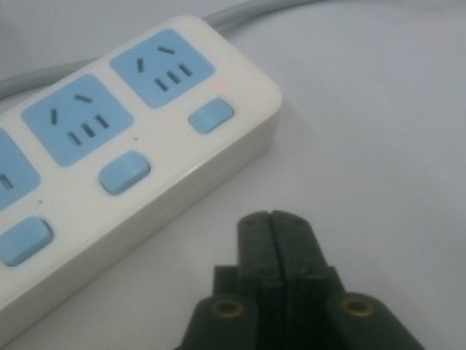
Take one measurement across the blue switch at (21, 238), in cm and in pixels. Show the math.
Real span ≈ 1.2 cm
Opposite edges: (13, 226), (33, 255)
Span in pixels = √((33 − 13)² + (255 − 226)²) = 35 px
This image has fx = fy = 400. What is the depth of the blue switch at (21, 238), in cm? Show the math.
Depth = focal length × real span ÷ span in pixels = 400 × 1.2 ÷ 35 = 13.7 cm
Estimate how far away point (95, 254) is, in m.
0.145
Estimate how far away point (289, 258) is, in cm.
8.8
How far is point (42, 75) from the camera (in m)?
0.194
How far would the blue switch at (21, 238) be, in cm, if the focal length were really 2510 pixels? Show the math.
Depth = focal length × real span ÷ span in pixels = 2510 × 1.2 ÷ 35 = 86.1 cm
